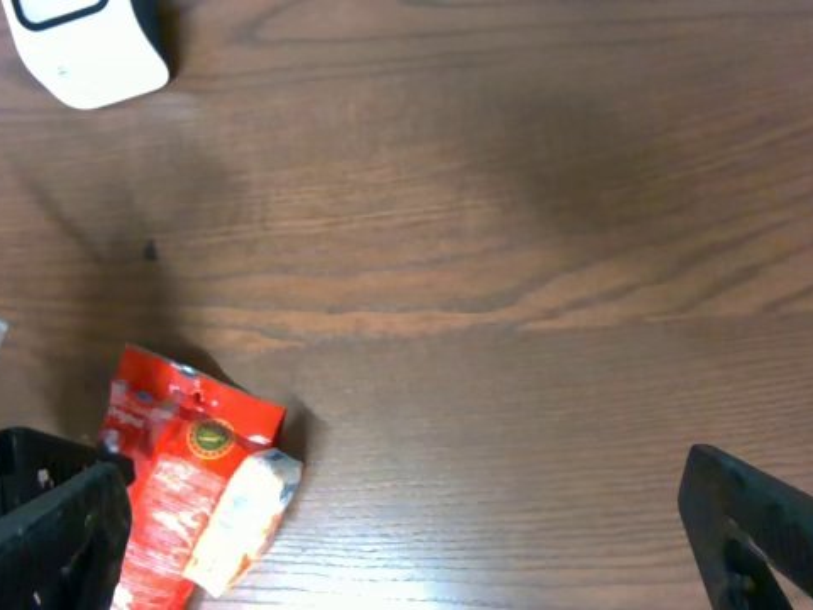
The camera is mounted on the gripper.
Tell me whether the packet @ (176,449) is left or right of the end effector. Left for the packet @ (176,449).
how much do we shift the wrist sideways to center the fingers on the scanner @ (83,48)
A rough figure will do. Close to 214 millimeters to the left.
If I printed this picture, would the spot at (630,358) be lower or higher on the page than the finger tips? The spot at (630,358) is higher in the picture.
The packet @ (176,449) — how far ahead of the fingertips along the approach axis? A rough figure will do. Approximately 195 millimeters.
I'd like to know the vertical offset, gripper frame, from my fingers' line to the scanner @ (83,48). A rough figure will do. Move 75 millimeters up.
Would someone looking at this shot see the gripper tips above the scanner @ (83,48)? No.
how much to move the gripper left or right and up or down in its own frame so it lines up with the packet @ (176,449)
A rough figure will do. Shift 133 millimeters to the left and 150 millimeters down.
